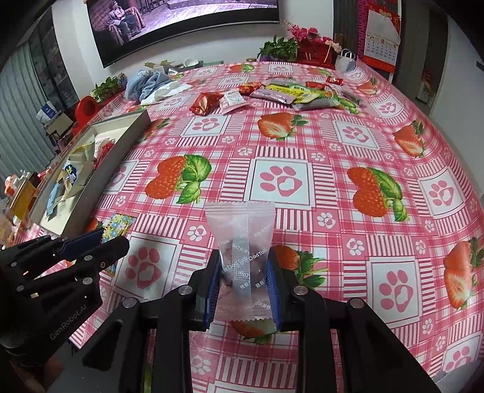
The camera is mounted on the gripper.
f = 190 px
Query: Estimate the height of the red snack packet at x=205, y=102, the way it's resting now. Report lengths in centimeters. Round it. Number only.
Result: 3
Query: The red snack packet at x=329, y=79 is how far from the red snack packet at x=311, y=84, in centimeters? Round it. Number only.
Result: 10
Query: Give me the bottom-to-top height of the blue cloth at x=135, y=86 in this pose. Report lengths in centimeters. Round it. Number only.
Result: 8
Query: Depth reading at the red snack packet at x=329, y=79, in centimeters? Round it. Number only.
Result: 39
